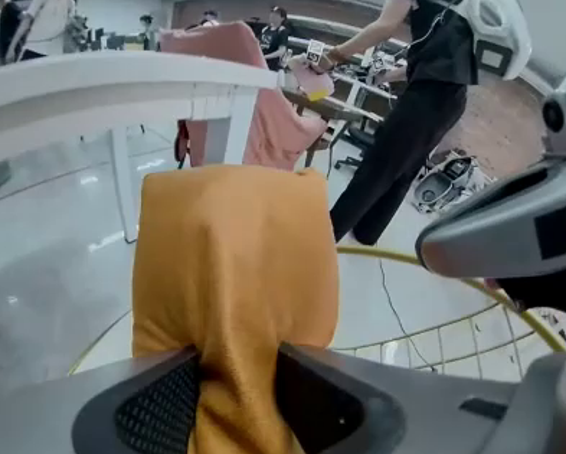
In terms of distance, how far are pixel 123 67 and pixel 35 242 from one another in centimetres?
113.0

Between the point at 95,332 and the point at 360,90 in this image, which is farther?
the point at 360,90

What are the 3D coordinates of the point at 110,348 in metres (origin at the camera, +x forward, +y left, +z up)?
(0.200, 0.218, -0.159)

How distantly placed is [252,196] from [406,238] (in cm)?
197.6

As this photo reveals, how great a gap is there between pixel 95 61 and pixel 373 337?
1.20 meters

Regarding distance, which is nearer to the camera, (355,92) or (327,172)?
(327,172)

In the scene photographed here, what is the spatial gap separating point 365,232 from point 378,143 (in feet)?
2.02

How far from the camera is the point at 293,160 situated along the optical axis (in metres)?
1.08

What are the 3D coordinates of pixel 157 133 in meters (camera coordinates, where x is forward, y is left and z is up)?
(1.818, 1.186, 0.952)

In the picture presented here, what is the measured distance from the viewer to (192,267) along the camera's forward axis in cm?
8.8

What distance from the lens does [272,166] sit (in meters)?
1.00

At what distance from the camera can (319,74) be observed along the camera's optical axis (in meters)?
1.03

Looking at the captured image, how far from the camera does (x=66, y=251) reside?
65.8 cm

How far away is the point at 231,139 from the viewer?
0.33 m

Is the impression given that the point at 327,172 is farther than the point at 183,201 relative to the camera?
Yes

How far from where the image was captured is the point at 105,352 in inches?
7.62

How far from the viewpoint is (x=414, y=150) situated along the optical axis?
0.94 m
